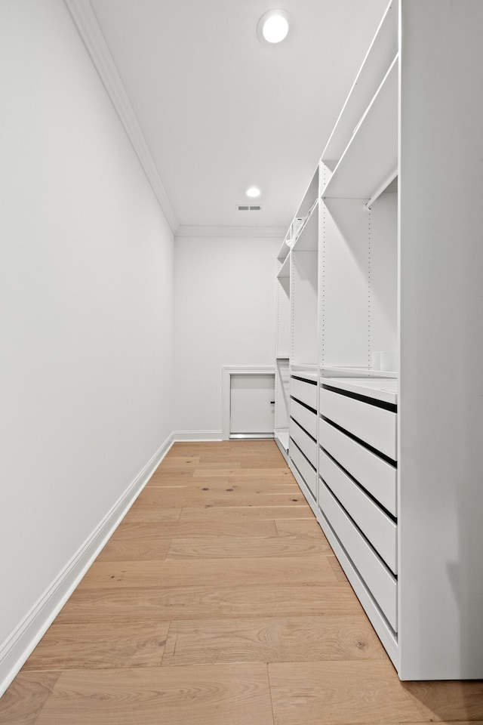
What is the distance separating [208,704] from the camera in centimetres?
103

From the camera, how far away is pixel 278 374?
4.45 meters

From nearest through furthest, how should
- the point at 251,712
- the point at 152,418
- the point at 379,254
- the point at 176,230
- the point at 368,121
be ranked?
1. the point at 251,712
2. the point at 368,121
3. the point at 379,254
4. the point at 152,418
5. the point at 176,230

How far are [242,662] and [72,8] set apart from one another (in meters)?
2.42

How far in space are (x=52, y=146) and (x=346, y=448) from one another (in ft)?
5.32

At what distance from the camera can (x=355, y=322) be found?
7.10ft

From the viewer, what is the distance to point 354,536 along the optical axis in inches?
61.2

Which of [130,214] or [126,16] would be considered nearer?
[126,16]

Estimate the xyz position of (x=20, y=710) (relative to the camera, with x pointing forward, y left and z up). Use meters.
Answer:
(1.01, 0.57, -0.89)

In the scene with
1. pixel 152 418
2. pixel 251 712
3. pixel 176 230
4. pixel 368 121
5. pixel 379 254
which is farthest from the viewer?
pixel 176 230

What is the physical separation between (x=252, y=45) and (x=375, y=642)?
99.9 inches

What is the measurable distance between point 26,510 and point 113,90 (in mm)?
2078

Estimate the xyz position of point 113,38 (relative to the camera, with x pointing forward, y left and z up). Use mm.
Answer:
(1865, 605, 1533)

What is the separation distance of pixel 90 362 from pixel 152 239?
1777 millimetres

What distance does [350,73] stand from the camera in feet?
6.89

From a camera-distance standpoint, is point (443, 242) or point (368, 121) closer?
point (443, 242)

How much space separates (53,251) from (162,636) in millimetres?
1361

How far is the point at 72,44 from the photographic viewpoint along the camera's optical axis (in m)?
1.60

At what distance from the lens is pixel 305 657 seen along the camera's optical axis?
3.91 ft

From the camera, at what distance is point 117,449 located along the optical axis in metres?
2.23

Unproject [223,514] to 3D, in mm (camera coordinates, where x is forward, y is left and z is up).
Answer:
(2324, 105, -896)

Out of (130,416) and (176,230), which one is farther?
(176,230)

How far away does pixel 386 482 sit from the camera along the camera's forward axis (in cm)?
123
